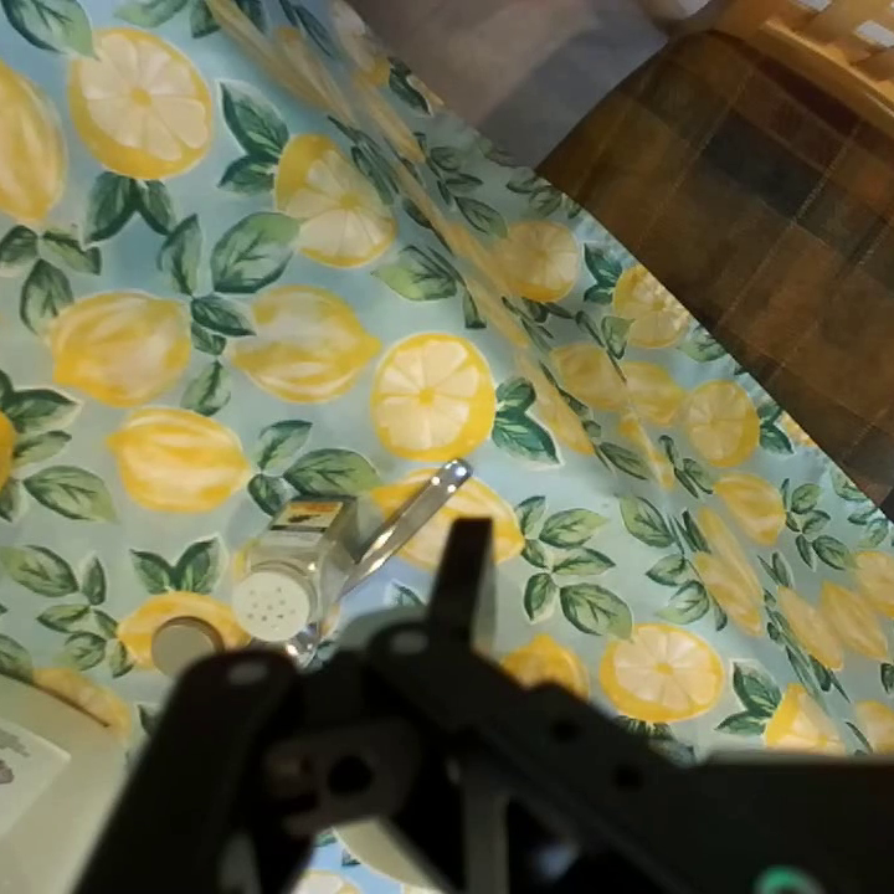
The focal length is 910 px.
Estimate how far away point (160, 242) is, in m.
0.506
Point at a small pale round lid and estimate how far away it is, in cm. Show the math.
Location: (273, 594)
Opposite edges: (247, 576), (301, 630)
Span in pixels = √((301 − 247)² + (630 − 576)²) = 76 px
True span ≈ 3.8 cm
Depth = focal length × true span / span in pixels = 910 × 3.8 / 76 = 45.5 cm
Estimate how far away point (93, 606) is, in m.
0.578
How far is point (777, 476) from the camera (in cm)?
83.4
